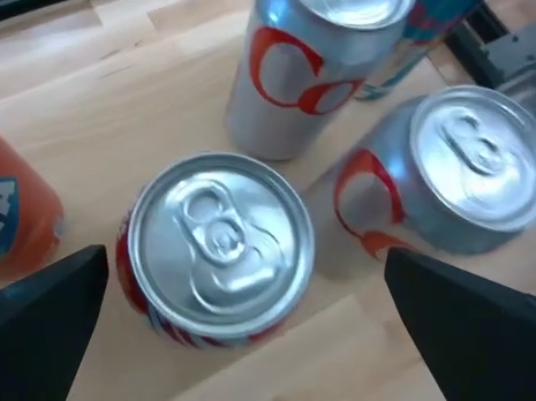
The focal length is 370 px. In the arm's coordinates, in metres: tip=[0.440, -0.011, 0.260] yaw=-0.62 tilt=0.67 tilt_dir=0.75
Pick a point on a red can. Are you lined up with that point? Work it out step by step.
Red can: pixel (217, 250)
Spot straight below the gripper: (246, 263)
Offset right in the picture ≈ -0.010 m
Offset up in the picture ≈ 0.003 m
Picture right, in the arm's axes = (cos(yaw), sin(yaw)) = (cos(-0.62), sin(-0.62)) = (0.814, -0.581)
Picture up, in the arm's axes = (-sin(yaw), cos(yaw)) = (0.581, 0.814)
Move = offset right × picture right + offset up × picture up = -0.010 × (0.814, -0.581) + 0.003 × (0.581, 0.814) = (-0.006, 0.008) m
New position = tip + move = (0.440, -0.011) + (-0.006, 0.008) = (0.434, -0.003) m
Length of the move = √((-0.006)² + 0.008²) = 0.010 m
Lined up (within 0.02 m)? 0.010 < 0.02, so yes
